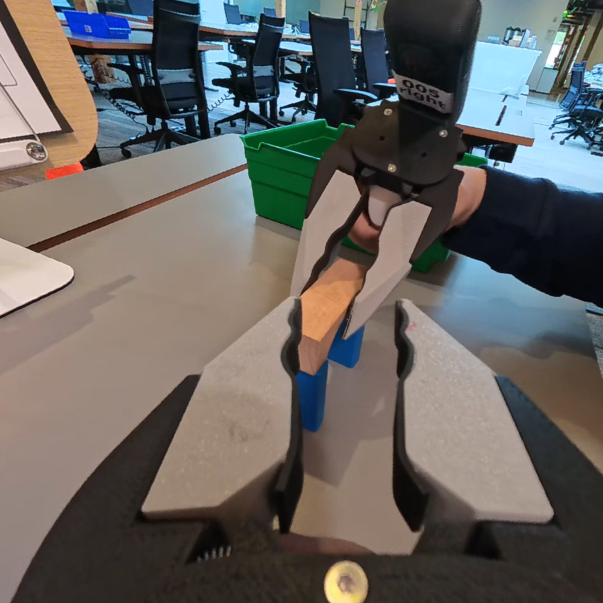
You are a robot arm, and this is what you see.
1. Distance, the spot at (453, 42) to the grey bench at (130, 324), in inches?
Around 12.3 inches.
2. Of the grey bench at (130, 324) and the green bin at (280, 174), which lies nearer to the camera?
The closer one is the grey bench.
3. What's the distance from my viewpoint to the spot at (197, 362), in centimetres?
30.8 centimetres or so.
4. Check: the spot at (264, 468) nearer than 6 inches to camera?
yep
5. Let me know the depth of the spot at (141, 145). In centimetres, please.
The camera is 346.9 centimetres from the spot at (141, 145).
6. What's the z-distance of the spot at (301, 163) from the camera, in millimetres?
I'd say 456 millimetres.
